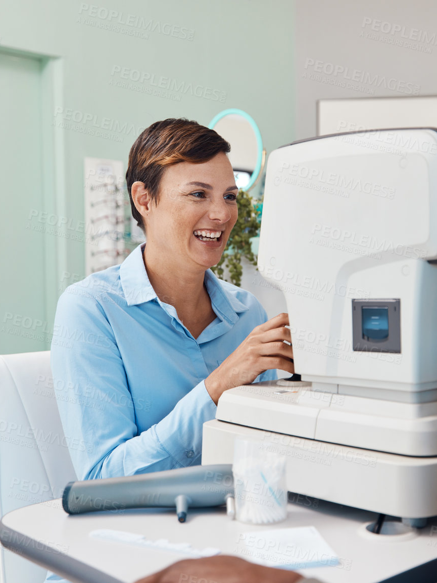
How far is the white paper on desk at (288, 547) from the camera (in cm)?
80.0
